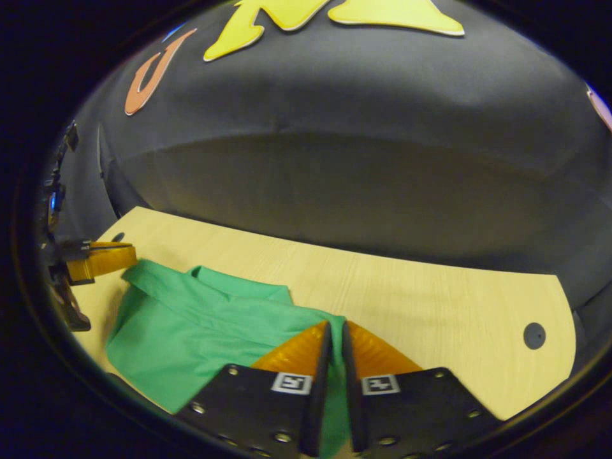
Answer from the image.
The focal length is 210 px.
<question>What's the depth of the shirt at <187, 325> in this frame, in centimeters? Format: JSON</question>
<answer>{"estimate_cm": 19.0}</answer>
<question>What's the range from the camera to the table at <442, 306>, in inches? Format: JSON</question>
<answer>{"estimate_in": 7.2}</answer>
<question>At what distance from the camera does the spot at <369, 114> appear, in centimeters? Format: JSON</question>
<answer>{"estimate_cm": 16.1}</answer>
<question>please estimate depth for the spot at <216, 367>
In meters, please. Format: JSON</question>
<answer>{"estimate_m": 0.145}</answer>
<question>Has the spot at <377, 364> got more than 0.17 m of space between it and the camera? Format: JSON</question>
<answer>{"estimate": false}</answer>
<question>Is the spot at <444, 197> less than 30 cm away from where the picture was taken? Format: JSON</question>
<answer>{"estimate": true}</answer>
